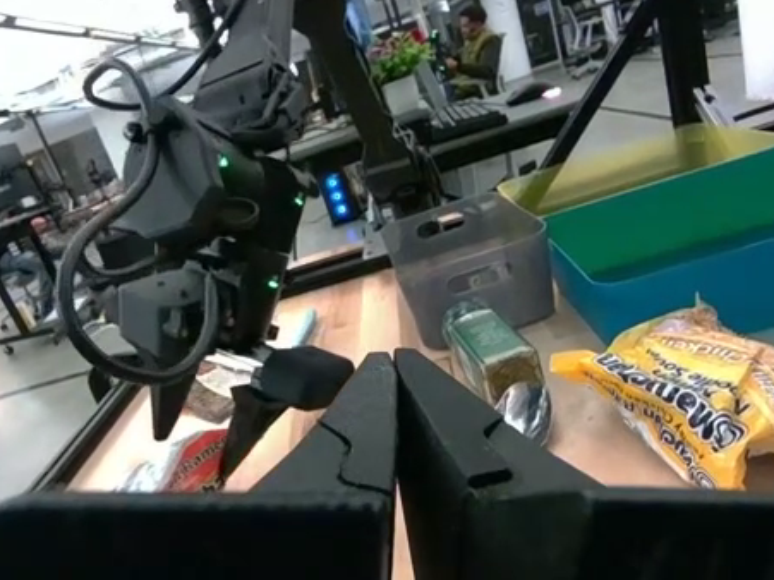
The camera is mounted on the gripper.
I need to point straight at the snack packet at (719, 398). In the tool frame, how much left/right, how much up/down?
right: 6.9 inches, then down: 3.6 inches
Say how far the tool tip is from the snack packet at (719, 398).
9.4 inches
